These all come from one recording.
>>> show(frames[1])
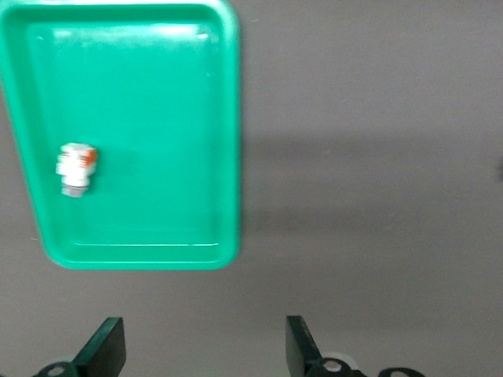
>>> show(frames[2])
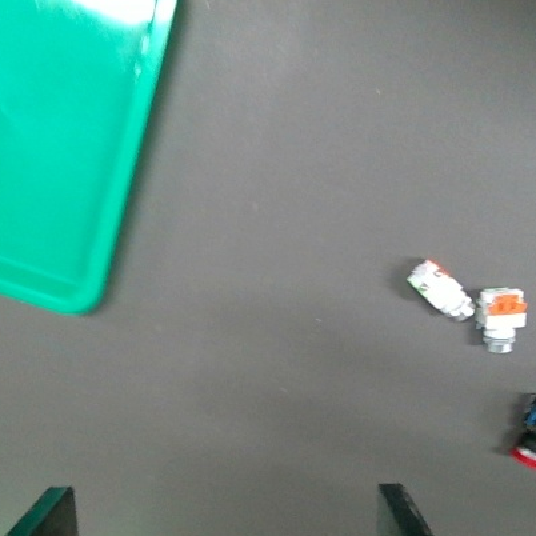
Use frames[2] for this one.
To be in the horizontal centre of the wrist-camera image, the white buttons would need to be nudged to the left.
